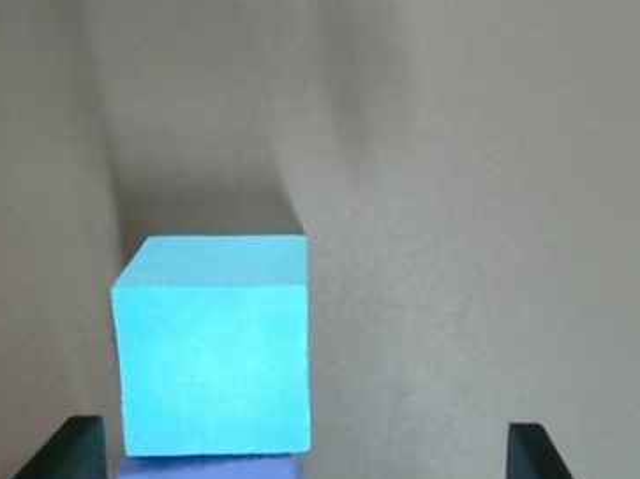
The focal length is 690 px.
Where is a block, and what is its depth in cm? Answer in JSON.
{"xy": [210, 307], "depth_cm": 19.4}
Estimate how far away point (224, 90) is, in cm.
25.4
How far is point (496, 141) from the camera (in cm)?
26.6
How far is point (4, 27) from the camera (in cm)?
24.4
